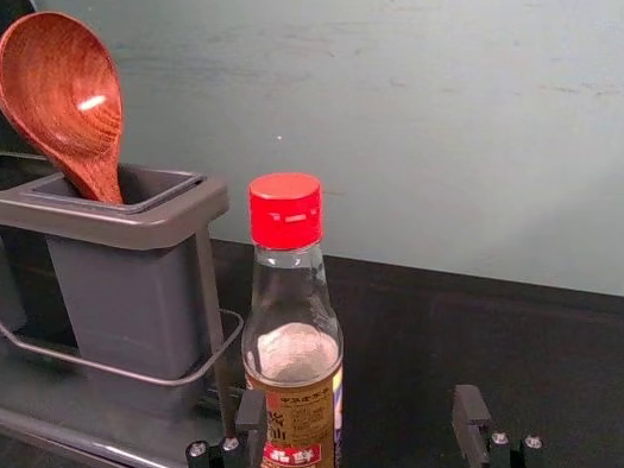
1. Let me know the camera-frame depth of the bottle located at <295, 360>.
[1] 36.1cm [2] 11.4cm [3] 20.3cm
[3] 20.3cm
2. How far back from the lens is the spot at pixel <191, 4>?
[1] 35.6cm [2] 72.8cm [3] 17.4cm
[2] 72.8cm
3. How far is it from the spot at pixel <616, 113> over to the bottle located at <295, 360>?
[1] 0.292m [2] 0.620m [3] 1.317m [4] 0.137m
[2] 0.620m
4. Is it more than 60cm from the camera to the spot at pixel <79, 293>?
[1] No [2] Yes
[1] No
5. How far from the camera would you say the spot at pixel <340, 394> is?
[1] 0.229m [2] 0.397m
[1] 0.229m
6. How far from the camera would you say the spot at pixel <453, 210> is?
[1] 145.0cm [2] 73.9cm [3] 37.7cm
[2] 73.9cm
